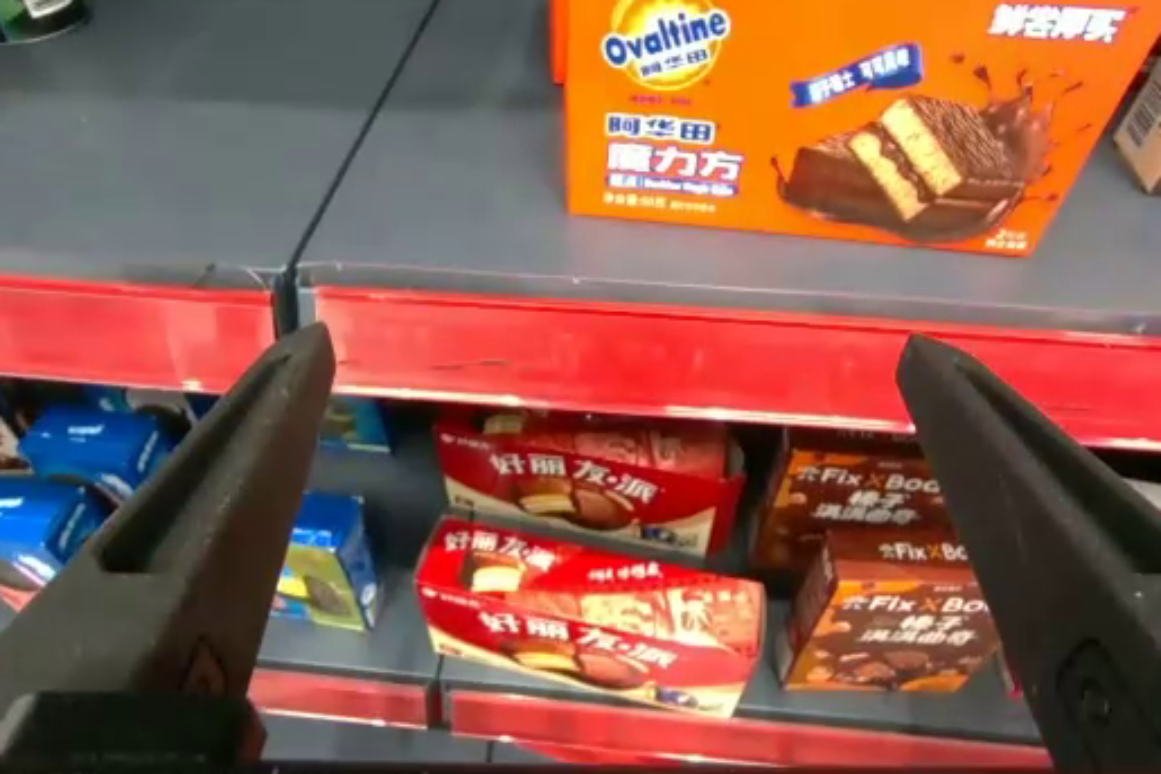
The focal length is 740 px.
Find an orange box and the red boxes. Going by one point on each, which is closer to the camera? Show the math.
Orange box: pixel (832, 104), depth ≈ 23.4 cm
Red boxes: pixel (596, 601), depth ≈ 48.7 cm
Compare the depths: 23.4 < 48.7
Closer: orange box
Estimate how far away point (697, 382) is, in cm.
26.3
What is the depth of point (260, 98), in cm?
35.7
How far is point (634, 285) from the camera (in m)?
0.255
